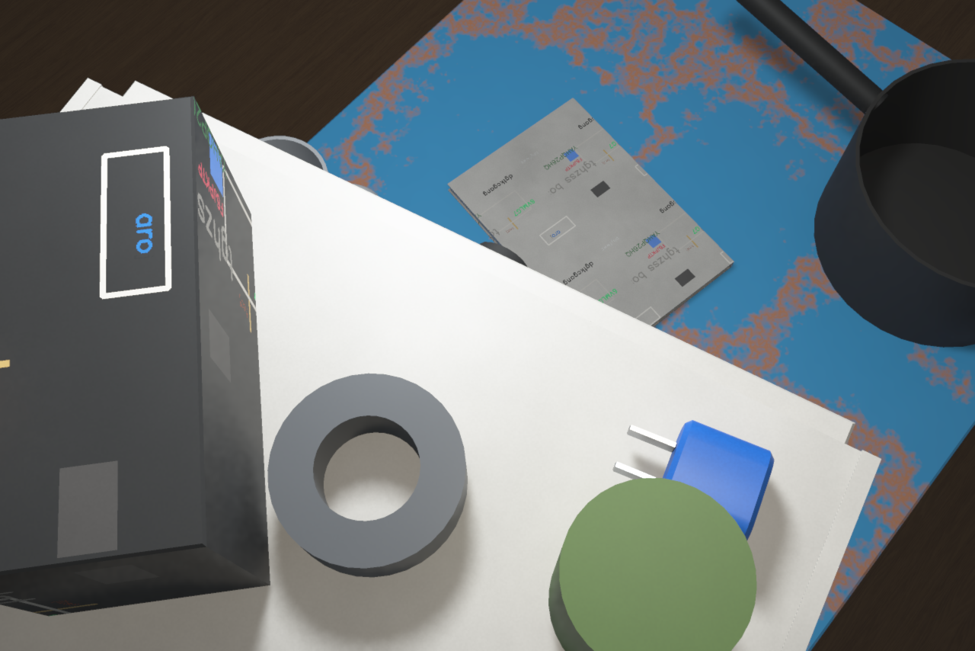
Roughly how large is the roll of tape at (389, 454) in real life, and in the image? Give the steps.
Physical span ≈ 5.9 cm
Endpoints: (299, 545), (441, 403)
Span in pixels = √((441 - 299)² + (545 - 403)²) = 201 px
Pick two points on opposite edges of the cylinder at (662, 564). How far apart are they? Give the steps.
Physical span ≈ 4.9 cm
Endpoints: (556, 564), (754, 564)
Span in pixels = 754 - 556 = 198 px
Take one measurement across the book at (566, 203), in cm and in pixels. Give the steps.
Physical span ≈ 20.8 cm
Endpoints: (507, 143), (672, 311)
Span in pixels = √((672 - 507)² + (311 - 143)²) = 235 px
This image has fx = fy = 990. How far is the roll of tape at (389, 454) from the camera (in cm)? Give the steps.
Depth = focal length · physical span / span in pixels = 990 · 5.9 / 201 = 29.1 cm
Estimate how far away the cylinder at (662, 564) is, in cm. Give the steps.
Depth = focal length · physical span / span in pixels = 990 · 4.9 / 198 = 24.5 cm
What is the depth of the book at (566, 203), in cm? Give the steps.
Depth = focal length · physical span / span in pixels = 990 · 20.8 / 235 = 87.6 cm
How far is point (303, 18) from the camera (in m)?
1.845
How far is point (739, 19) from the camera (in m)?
0.926
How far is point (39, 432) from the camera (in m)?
0.244
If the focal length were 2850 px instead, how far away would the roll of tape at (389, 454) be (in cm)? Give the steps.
Depth = focal length · physical span / span in pixels = 2850 · 5.9 / 201 = 83.7 cm
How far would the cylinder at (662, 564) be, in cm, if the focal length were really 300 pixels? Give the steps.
Depth = focal length · physical span / span in pixels = 300 · 4.9 / 198 = 7.4 cm
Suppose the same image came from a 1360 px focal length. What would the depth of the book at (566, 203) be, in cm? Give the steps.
Depth = focal length · physical span / span in pixels = 1360 · 20.8 / 235 = 120.4 cm
